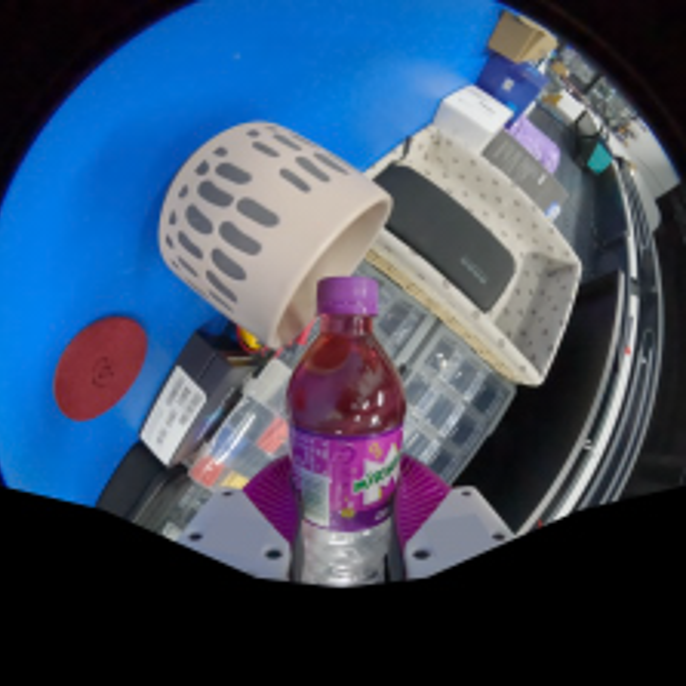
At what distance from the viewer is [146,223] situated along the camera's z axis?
0.310 feet

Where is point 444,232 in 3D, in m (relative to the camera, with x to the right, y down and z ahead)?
(0.121, -0.132, 0.286)

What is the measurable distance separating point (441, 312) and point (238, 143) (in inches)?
12.17

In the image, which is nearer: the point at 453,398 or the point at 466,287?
the point at 466,287

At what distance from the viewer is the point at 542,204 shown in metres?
0.347

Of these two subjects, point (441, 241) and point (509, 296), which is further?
point (509, 296)

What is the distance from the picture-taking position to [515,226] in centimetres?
36.1

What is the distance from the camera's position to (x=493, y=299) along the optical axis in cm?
28.4

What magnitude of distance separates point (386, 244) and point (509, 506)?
386 mm

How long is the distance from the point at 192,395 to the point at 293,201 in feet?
0.666

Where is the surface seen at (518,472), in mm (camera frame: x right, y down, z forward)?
(265, 195, 305)

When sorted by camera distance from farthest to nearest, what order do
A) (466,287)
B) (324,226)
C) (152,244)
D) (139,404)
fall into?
(466,287) → (139,404) → (152,244) → (324,226)

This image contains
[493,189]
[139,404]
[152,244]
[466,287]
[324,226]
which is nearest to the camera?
[324,226]

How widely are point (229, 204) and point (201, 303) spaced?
0.462ft

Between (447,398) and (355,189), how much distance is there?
0.335m

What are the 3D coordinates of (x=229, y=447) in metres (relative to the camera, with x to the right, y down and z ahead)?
(-0.132, 0.122, 0.277)

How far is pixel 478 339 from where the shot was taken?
31.7 cm

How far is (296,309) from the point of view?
0.162 metres

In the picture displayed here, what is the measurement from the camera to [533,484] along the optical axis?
0.254m

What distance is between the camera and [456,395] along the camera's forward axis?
1.185 ft

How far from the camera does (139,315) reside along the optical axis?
5.32 inches

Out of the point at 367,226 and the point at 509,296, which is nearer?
the point at 367,226

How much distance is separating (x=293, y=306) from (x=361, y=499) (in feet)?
0.376
